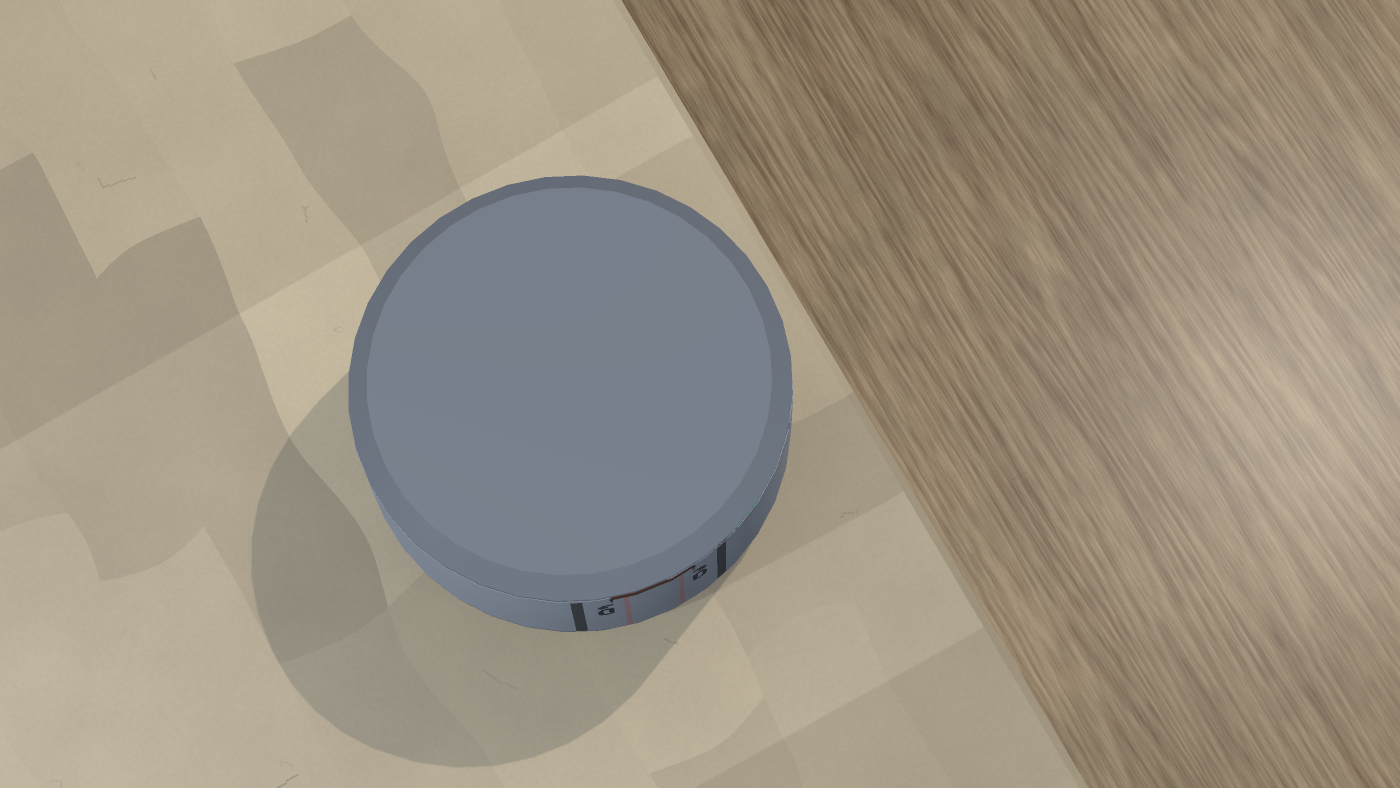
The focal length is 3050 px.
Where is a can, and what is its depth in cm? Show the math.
Pixel: (572, 402)
Edges: (564, 176), (577, 631)
Apparent span = sqrt((577 - 564)^2 + (631 - 176)^2) = 455 px
Physical span: about 8.8 cm
Depth = focal length * physical span / apparent span = 3050 * 8.8 / 455 = 59.0 cm
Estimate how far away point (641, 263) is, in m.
0.585
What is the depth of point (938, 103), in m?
1.529
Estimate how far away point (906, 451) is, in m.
1.477
